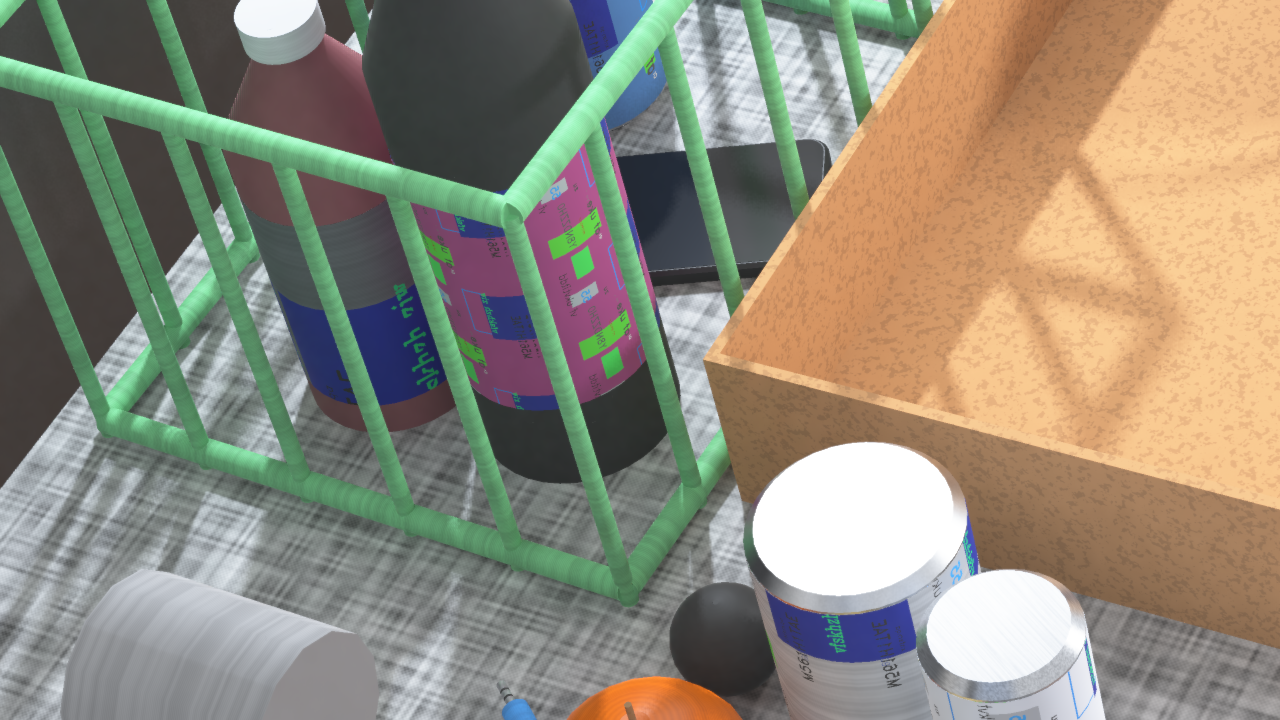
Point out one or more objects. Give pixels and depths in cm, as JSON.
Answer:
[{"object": "ball", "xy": [721, 640], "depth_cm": 152.2}, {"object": "plug", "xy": [514, 705], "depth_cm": 155.4}]

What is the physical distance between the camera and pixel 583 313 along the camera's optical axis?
1.579 meters

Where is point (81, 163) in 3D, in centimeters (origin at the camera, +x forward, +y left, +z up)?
(156.6, 19.7, 6.9)

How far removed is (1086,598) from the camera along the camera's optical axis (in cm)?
154.9

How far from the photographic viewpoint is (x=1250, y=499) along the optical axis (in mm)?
1465

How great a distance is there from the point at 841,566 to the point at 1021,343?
8.95 inches

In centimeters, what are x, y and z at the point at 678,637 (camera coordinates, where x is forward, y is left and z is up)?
(153.1, -1.3, -9.6)

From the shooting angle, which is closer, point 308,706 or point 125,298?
point 308,706

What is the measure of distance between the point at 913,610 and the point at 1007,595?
0.057 m

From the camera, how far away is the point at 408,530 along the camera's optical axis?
1.628 m

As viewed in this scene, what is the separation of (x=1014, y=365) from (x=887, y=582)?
22.3 centimetres

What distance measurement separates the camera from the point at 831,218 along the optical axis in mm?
1614

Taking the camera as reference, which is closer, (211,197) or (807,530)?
(807,530)

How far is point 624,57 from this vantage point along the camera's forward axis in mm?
1488

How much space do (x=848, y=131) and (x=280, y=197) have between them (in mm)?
259

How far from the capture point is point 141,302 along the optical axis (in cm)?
161.5

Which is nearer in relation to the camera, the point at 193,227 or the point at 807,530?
the point at 807,530

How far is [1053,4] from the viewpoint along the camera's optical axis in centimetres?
174.4
